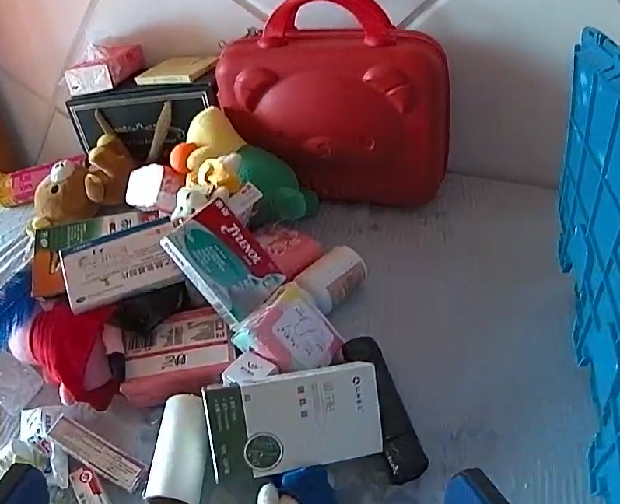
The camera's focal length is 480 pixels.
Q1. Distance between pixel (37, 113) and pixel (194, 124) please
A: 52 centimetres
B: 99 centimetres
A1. A

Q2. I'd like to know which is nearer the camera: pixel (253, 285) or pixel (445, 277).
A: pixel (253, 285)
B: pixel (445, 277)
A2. A

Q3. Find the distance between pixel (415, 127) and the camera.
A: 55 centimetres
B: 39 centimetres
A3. A

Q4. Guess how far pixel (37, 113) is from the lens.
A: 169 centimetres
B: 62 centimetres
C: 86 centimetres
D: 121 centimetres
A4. C

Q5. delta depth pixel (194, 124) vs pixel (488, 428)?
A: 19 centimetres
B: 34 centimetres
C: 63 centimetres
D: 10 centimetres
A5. A

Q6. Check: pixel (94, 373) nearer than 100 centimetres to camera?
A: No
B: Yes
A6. B

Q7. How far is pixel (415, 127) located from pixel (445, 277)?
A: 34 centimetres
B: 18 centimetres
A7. B

